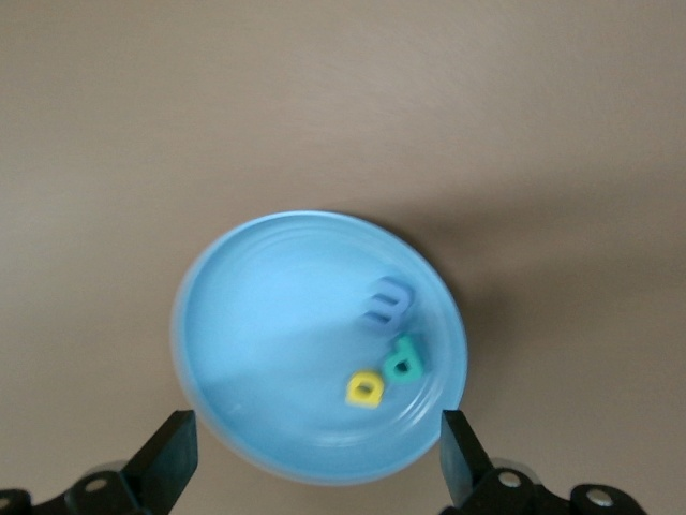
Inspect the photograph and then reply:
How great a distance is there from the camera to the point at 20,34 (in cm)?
27.9

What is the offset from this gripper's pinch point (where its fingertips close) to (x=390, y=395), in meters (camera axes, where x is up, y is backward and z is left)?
(-0.031, -0.128, -0.042)

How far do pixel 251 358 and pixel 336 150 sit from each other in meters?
0.160

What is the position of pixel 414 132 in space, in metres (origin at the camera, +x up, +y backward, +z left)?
(0.079, -0.252, -0.041)

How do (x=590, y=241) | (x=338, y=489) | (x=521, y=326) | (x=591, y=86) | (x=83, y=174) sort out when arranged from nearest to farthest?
(x=591, y=86) → (x=590, y=241) → (x=521, y=326) → (x=83, y=174) → (x=338, y=489)

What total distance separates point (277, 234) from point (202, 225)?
2.43 inches

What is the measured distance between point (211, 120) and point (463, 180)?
0.167 metres

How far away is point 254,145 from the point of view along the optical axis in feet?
0.890

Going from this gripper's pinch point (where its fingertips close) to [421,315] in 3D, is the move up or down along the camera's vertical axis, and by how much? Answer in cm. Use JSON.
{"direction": "up", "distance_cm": 2.7}

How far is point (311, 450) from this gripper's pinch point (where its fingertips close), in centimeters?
16.6

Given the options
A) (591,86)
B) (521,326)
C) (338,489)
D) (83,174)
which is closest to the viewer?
(591,86)

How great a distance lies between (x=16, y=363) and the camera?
1.166 feet

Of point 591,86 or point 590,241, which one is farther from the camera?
point 590,241

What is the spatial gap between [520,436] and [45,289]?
0.380 metres

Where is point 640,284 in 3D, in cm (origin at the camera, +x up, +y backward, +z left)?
(-1.4, -25.2, -18.0)

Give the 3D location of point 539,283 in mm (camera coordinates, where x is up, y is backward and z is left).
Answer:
(-14, -262, -123)

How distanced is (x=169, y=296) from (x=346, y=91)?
0.640 ft

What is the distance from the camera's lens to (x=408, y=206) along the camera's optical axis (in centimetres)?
26.4

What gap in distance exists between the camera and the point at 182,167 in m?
0.284

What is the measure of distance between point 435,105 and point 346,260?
10.9cm

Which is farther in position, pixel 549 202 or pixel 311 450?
pixel 311 450

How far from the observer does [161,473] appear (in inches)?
4.81

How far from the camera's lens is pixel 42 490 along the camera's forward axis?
39.0cm

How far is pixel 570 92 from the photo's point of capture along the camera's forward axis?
0.232 meters

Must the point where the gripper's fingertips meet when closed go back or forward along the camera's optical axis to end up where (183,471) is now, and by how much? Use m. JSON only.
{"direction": "back", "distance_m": 0.026}

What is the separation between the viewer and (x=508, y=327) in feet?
0.896
